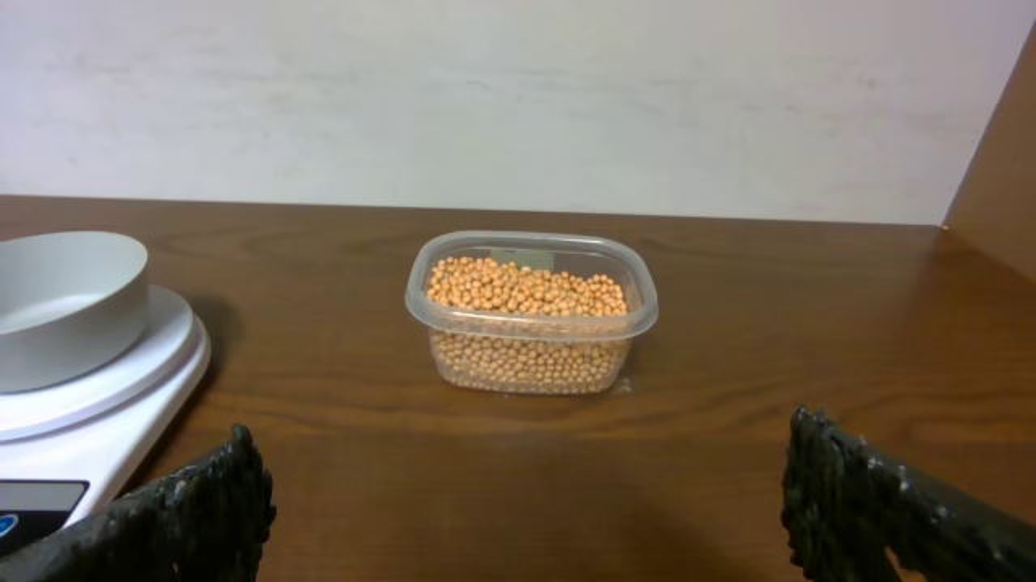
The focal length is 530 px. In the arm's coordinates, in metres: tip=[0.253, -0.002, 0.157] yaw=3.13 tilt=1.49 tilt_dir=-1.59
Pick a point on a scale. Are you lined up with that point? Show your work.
Scale: at (84, 425)
Where the gripper would land if it went straight down: below the image
Gap right in the image: about -0.228 m
Gap up in the image: about 0.143 m
Image right, in the arm's axes = (cos(yaw), sin(yaw)) = (cos(3.13), sin(3.13)) = (-1.000, 0.012)
Image up, in the arm's axes = (-sin(yaw), cos(yaw)) = (-0.012, -1.000)
Move = gap right * image right + gap up * image up = -0.228 * (-1.000, 0.012) + 0.143 * (-0.012, -1.000) = (0.226, -0.146) m
New position = tip + move = (0.253, -0.002) + (0.226, -0.146) = (0.479, -0.148) m
Distance to move = sqrt(0.226^2 + (-0.146)^2) = 0.269 m
Lined up (within 0.02 m)? 0.269 >= 0.02, so no
